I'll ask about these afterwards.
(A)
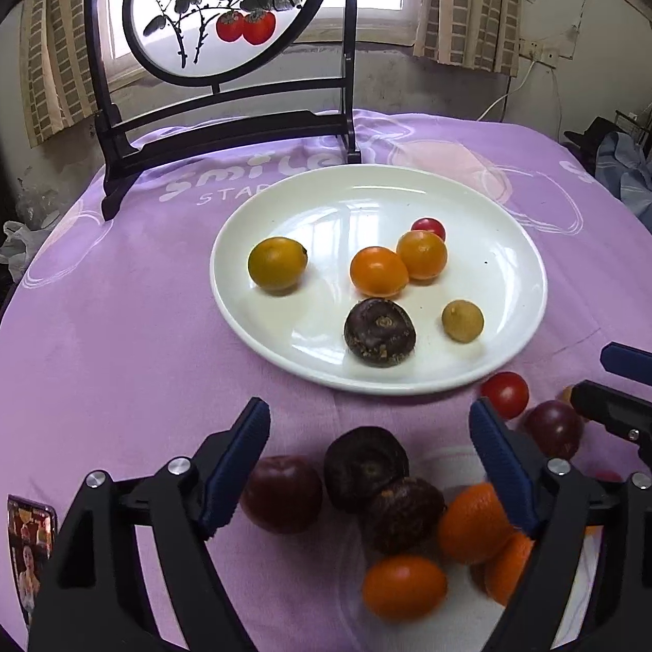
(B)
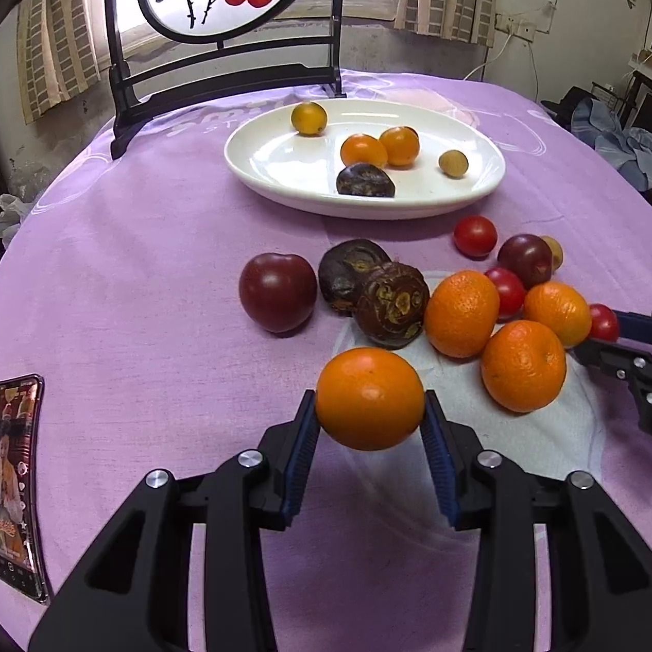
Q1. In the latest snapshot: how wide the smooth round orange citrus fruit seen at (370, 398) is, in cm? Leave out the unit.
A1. 3.7

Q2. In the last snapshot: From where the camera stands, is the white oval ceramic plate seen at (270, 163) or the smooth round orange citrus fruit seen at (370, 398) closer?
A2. smooth round orange citrus fruit

